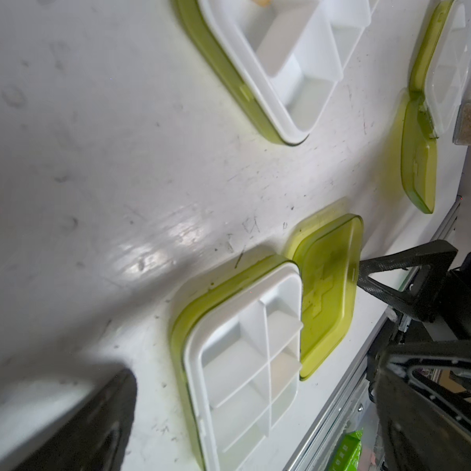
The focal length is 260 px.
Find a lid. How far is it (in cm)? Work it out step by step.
Pixel: (327, 256)
Edges: (312, 372), (331, 221)
Apparent size = √((331 − 312)² + (372 − 221)²) = 152 px
Actual size ≈ 10.1 cm
Distance from the camera = focal length × actual size / apparent size = 260 × 10.1 / 152 = 17.3 cm
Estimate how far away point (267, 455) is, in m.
0.194
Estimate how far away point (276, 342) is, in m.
0.128
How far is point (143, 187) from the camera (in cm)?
8.2
